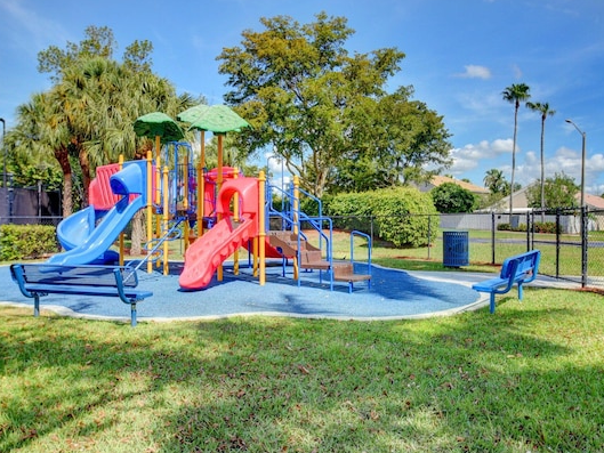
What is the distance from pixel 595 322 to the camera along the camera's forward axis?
20.6 ft

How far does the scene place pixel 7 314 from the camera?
7.21 metres

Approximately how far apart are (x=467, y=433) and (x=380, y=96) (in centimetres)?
3178

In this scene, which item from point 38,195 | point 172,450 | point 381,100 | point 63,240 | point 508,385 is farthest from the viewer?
point 381,100

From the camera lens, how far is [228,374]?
14.3 ft

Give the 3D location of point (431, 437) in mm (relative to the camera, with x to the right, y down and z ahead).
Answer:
(873, 1427, 3107)

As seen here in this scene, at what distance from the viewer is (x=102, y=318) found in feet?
22.7

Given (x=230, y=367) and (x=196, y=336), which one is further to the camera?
(x=196, y=336)

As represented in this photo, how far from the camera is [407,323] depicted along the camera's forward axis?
6.57 meters

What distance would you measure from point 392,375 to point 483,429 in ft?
3.79

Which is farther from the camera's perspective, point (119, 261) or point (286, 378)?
point (119, 261)

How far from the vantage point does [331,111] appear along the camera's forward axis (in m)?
28.0

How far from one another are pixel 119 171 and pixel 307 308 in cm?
721

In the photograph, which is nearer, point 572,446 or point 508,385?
point 572,446

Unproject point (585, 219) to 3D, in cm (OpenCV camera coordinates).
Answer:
(563, -14, 909)

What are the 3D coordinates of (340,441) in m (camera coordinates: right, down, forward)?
(0.26, 1.43, 3.07)

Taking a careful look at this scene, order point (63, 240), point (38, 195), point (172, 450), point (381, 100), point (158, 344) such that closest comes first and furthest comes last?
point (172, 450), point (158, 344), point (63, 240), point (38, 195), point (381, 100)

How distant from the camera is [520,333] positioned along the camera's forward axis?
19.0ft

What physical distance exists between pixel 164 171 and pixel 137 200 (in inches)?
44.6

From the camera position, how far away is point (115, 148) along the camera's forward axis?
57.0 feet

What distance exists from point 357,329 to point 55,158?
18.8 metres

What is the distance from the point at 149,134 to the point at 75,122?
6574 mm

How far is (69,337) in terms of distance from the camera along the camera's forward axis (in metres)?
5.77
